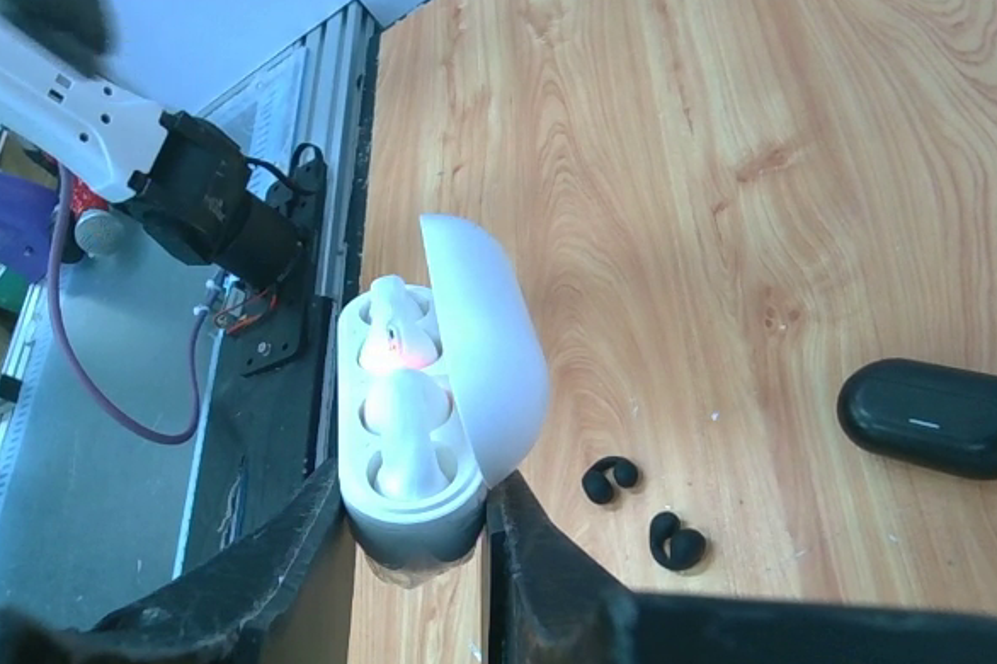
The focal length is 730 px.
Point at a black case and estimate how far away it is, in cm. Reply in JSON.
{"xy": [943, 419], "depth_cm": 26.3}
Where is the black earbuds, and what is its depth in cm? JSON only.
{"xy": [608, 479], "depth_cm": 35.6}
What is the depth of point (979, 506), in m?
0.27
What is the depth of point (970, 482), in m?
0.27
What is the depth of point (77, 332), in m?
0.83
